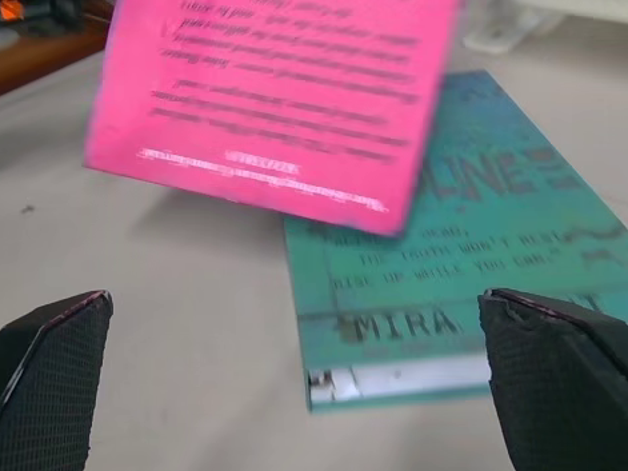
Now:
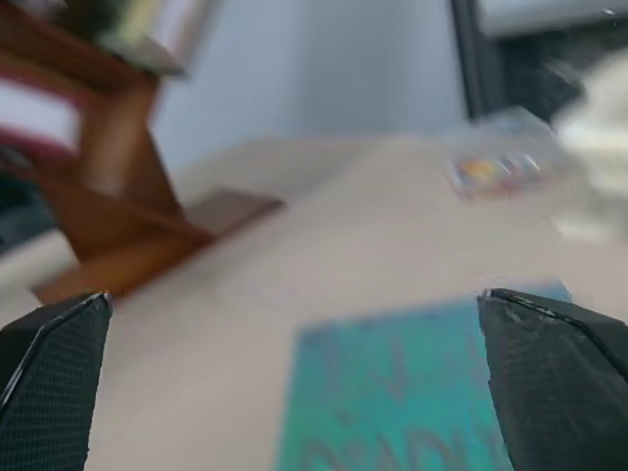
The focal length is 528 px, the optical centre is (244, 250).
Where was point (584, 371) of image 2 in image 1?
on the gripper
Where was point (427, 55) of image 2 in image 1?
out of view
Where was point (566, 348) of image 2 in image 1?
on the gripper
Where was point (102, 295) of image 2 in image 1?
on the gripper
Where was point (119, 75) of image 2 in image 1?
out of view
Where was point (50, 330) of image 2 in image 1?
on the gripper
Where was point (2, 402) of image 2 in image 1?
on the gripper
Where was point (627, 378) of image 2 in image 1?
on the gripper
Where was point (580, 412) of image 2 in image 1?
on the gripper
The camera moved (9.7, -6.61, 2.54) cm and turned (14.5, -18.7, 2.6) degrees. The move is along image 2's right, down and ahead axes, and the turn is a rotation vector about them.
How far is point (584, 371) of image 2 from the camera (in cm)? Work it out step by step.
In image 1: it moves with the camera, so can't triangulate
Estimated depth: about 6.8 cm
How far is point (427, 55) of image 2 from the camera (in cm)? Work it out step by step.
In image 1: out of view, so can't triangulate
Estimated depth: about 80.0 cm
